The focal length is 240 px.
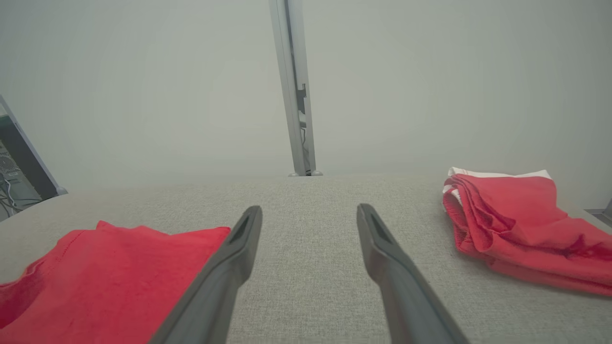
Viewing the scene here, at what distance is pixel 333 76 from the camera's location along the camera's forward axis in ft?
2.001

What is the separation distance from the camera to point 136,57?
0.636 meters

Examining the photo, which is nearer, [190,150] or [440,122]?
[440,122]

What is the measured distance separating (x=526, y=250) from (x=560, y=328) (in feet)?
0.206

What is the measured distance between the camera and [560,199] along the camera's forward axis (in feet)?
0.949

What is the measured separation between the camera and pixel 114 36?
24.21 inches

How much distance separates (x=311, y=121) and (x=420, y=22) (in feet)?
1.114

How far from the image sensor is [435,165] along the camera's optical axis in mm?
677

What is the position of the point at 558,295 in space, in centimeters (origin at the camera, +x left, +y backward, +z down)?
(-21.9, -19.4, 9.1)

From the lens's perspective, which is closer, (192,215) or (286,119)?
(192,215)

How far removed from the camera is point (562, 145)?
23.47 inches

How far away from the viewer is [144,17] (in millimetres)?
588

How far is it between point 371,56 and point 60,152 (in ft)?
3.545

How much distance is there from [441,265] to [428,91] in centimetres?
51.6

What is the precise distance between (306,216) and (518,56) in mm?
635

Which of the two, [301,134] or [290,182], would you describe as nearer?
[290,182]

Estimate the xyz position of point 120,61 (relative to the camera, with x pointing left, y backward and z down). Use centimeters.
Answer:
(52.1, -64.6, -36.4)

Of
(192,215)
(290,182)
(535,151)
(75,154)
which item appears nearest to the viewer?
(192,215)

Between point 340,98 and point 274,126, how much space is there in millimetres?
203

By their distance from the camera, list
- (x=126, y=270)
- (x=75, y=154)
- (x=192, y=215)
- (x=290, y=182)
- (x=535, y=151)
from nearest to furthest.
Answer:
(x=126, y=270) < (x=192, y=215) < (x=290, y=182) < (x=535, y=151) < (x=75, y=154)

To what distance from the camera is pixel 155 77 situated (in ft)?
2.159

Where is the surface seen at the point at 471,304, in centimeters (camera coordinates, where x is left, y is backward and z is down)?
(-13.9, -19.5, 9.6)

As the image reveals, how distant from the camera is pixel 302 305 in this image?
0.681ft
